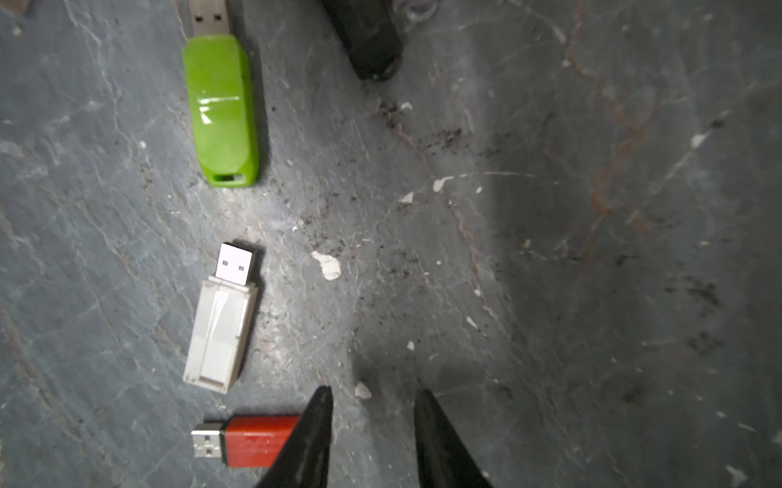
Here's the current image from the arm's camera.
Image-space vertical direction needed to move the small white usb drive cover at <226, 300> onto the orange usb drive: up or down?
down
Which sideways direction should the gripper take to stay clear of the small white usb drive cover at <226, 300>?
right
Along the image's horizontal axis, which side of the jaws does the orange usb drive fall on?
left
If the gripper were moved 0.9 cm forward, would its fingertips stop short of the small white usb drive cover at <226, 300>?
yes
